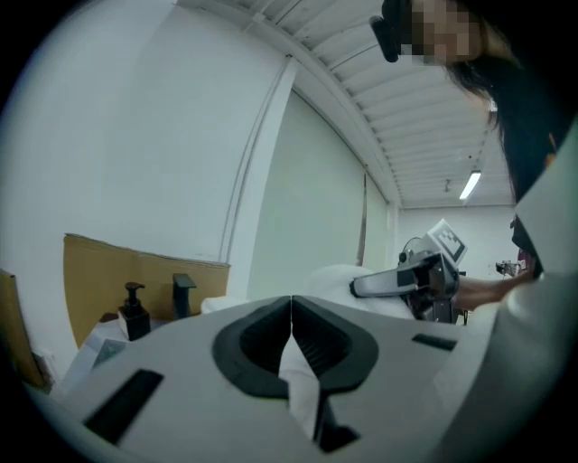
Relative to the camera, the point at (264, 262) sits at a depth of 75.6 centimetres.
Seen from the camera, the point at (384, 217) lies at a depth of 276.6 centimetres.
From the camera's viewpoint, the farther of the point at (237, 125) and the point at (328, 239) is the point at (328, 239).
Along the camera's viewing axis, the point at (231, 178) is 50.0 centimetres out.
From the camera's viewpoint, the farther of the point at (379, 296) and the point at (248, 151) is the point at (248, 151).
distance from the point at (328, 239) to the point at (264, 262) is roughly 69.7 centimetres
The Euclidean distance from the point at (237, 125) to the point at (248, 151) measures 14.3 centimetres.
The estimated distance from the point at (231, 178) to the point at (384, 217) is 330.4 centimetres.
